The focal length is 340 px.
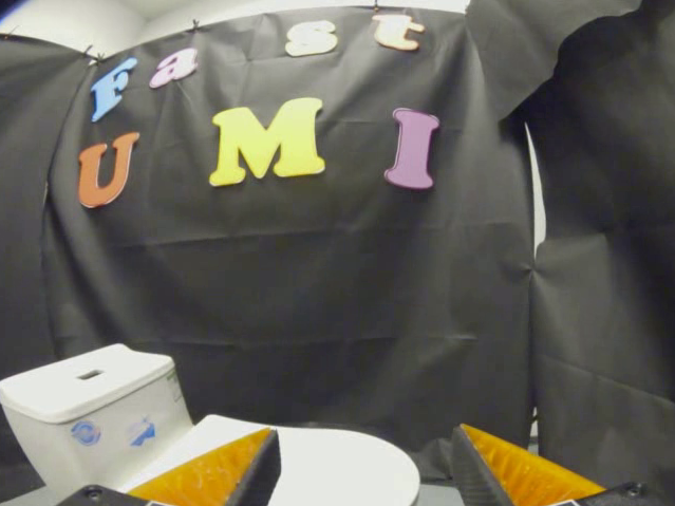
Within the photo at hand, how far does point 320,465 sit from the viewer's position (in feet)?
1.455

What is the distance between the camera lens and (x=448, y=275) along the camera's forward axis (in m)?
1.063

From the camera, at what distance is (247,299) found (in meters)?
1.104

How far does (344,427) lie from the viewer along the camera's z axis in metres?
1.104

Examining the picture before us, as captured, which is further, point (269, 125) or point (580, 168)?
point (269, 125)

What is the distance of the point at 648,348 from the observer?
402mm

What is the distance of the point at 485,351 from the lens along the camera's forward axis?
3.187 feet

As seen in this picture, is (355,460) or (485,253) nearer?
(355,460)

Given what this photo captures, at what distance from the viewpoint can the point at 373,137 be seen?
1.084 metres

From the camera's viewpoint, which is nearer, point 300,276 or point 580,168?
point 580,168

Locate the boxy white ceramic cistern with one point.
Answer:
[91,411]

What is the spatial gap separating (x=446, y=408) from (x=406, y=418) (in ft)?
0.519

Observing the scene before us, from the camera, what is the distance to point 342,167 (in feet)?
3.558

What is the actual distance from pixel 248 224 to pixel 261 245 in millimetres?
91

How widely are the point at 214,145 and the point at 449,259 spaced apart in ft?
3.043

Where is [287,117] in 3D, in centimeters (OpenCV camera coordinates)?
(-17.8, -53.8, 107.8)

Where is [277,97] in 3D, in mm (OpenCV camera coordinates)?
(-228, -654, 1102)

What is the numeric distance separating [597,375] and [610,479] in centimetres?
27.5
